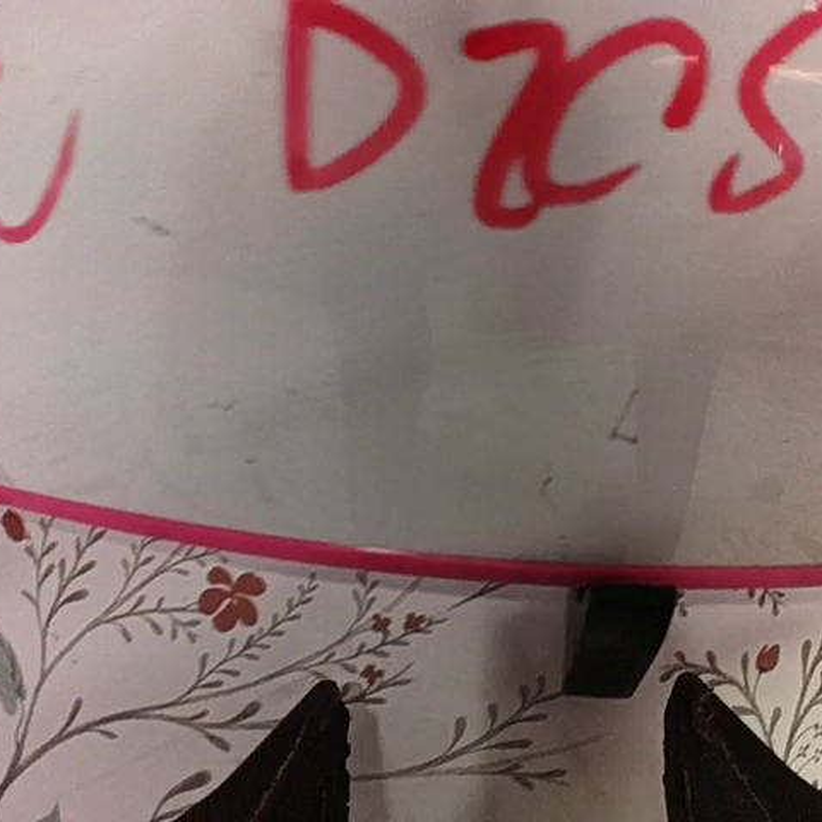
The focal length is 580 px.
> From where this photo was taken, how far away is the red handwriting at pixel 389,50 in inches? Just the number.
1.5
> Which side of the fingers is the pink strip on, and how far over in inches? Just the number. Use signs: + is right.
+0.4
> Determine the lateral and vertical displacement of the end effector required to align it with the red handwriting at pixel 389,50 in the gripper's own frame. Report lengths in inches. Just the number. Use signs: + is right and down.
-0.4, -3.8
> To point my fingers straight at the pink strip, up or down in my image?
up
> Project the fingertip-to-pink strip vector onto the approach axis: how long is it in inches? Just the number.
0.3
